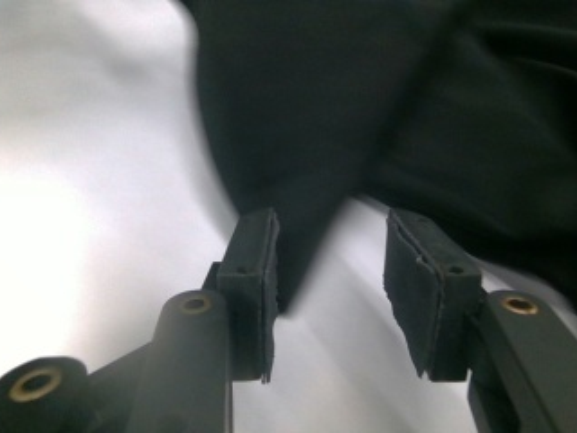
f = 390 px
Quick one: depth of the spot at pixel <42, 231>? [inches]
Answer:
Roughly 5.7 in.
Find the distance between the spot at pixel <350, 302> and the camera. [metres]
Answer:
It's 0.125 m away.
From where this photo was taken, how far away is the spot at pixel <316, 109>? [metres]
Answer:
0.152 m.
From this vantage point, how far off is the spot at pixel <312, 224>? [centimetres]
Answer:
Roughly 12.2 cm from the viewpoint.
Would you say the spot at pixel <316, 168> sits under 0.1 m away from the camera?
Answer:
No.
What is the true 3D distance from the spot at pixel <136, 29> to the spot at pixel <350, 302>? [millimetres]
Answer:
Best guess: 187 mm.
